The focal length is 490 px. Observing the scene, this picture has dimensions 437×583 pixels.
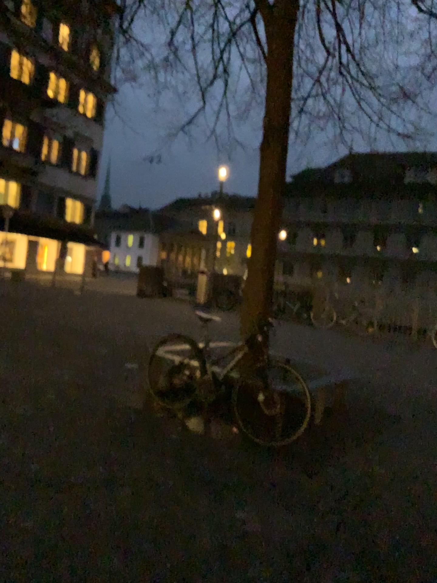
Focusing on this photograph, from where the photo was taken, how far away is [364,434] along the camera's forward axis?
449 cm

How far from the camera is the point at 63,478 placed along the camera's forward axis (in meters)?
2.85

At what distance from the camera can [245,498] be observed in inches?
114

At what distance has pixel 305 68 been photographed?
384cm

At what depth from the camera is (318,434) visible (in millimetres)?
4332

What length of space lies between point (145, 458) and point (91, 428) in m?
0.61

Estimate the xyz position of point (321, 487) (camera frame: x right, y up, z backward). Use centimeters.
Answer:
(68, -132, -321)

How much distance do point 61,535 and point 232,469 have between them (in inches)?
52.7

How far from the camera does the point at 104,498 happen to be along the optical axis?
2666 mm

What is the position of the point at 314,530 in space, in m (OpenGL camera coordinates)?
(0.52, -1.32, -2.63)

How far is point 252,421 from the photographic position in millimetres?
4418

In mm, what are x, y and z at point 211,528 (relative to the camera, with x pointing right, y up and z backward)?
(-31, -1239, -2498)

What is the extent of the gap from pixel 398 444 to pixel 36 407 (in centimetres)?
312

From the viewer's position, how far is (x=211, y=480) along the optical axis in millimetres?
3078

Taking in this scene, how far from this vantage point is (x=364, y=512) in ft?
9.61
